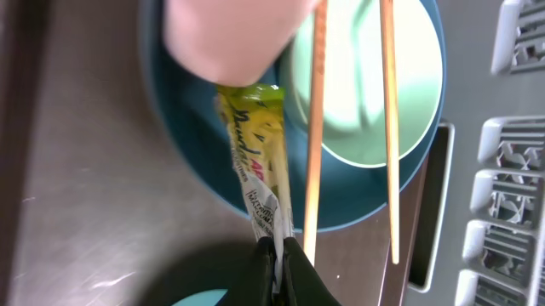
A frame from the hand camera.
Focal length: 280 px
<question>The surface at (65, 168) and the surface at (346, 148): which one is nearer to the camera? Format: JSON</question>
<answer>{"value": "surface at (65, 168)"}</answer>
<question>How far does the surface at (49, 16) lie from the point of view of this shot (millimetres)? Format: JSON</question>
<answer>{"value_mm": 147}</answer>
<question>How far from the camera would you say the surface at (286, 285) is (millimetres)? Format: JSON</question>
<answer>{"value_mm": 71}</answer>
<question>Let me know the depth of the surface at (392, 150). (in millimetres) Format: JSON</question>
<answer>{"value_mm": 169}</answer>
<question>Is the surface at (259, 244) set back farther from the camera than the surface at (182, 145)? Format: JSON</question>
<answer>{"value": false}</answer>
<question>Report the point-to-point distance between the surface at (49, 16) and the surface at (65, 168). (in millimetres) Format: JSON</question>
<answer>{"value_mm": 83}</answer>
